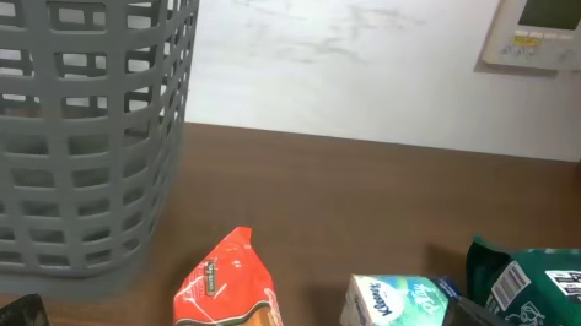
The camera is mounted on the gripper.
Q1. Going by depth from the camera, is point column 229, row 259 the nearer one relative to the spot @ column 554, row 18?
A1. Yes

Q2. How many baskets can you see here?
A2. There is one basket.

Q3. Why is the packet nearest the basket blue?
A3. It isn't blue; it's red.

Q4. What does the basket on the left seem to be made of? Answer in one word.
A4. Plastic

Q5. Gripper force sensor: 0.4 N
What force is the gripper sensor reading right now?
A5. It reads 0.4 N.

